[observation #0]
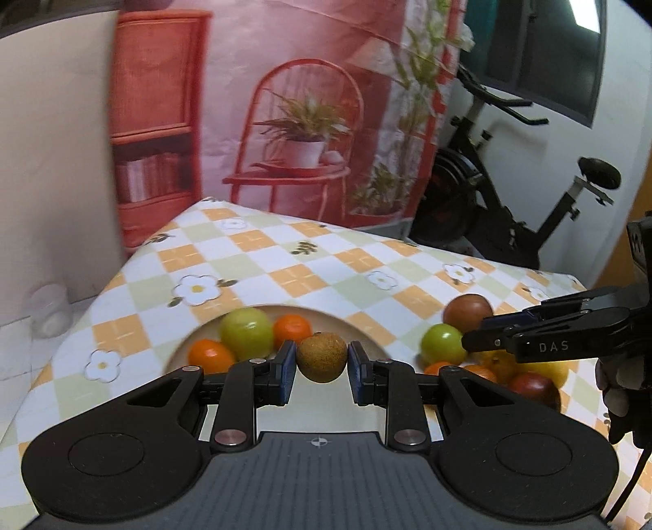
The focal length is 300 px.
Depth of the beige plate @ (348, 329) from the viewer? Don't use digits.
twenty-nine centimetres

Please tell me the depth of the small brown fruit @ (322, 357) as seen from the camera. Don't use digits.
fourteen centimetres

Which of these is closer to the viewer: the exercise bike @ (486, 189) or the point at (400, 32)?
the point at (400, 32)

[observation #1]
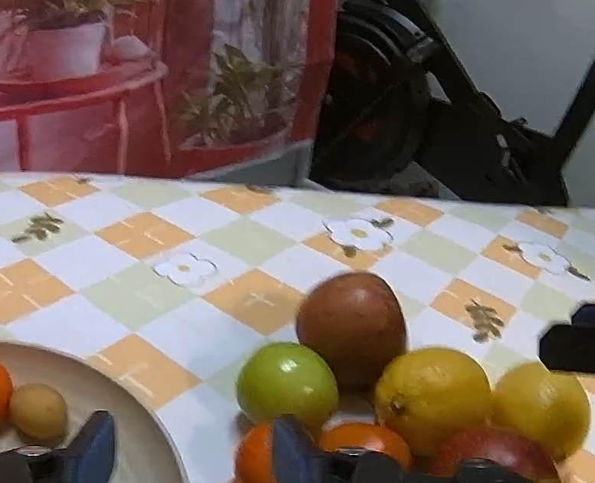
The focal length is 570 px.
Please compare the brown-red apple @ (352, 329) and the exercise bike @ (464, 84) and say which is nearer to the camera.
the brown-red apple

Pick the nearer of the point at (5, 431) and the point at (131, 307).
the point at (5, 431)

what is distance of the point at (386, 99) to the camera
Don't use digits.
one hundred forty-two centimetres

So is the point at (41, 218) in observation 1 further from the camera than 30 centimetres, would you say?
yep

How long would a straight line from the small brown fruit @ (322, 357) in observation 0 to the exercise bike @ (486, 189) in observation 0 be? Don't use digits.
one hundred thirty-eight centimetres

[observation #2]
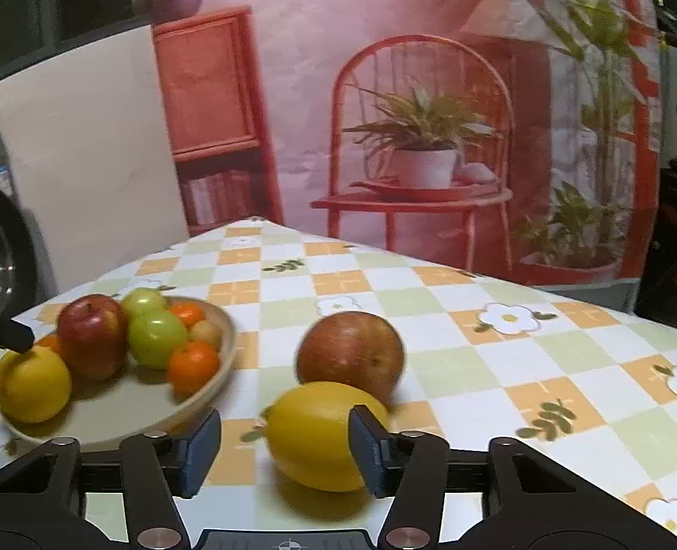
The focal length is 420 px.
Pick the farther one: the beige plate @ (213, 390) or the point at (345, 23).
the point at (345, 23)

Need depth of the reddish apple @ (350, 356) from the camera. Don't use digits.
twenty-three centimetres

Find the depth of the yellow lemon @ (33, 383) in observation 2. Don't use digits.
twenty-two centimetres

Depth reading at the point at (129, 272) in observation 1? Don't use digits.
thirty-seven centimetres

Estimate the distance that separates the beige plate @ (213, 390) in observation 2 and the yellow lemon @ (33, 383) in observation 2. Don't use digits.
thirteen centimetres

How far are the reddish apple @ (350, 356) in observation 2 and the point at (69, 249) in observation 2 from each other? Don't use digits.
one hundred thirty-four centimetres

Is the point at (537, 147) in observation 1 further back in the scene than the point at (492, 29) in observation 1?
nope

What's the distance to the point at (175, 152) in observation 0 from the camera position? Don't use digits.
sixty-two centimetres

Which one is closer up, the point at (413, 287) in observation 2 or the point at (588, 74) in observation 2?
the point at (413, 287) in observation 2

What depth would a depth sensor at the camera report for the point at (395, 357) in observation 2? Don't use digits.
twenty-four centimetres

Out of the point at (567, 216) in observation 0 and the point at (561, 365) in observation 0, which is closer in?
the point at (561, 365) in observation 0

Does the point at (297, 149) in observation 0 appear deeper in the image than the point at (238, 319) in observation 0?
yep

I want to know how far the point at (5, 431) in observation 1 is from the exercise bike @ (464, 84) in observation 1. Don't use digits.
one hundred twenty-seven centimetres

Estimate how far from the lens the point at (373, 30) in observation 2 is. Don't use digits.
seventy-six centimetres

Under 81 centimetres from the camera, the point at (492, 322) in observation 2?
yep

